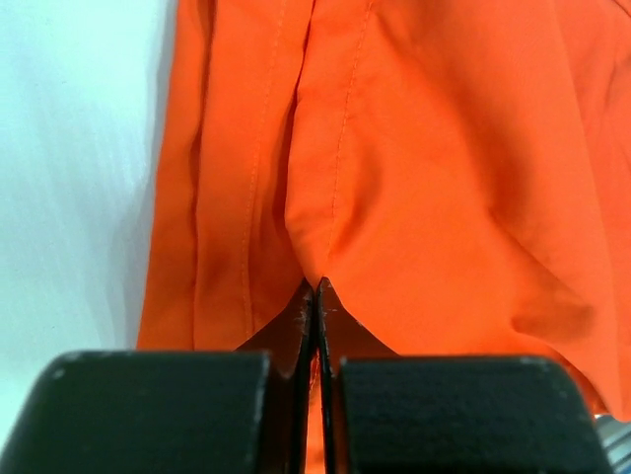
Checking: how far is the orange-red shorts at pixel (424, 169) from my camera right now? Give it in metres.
0.167 metres from the camera.
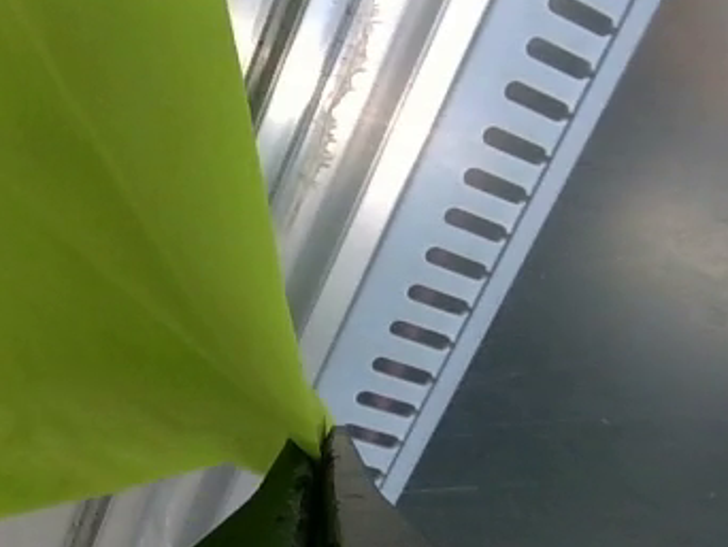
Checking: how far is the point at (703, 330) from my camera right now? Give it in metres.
0.250 metres from the camera.
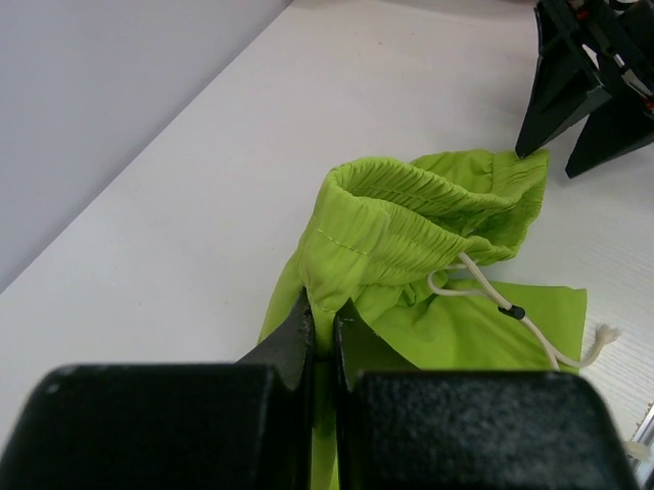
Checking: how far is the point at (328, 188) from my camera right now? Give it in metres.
0.128 metres from the camera.
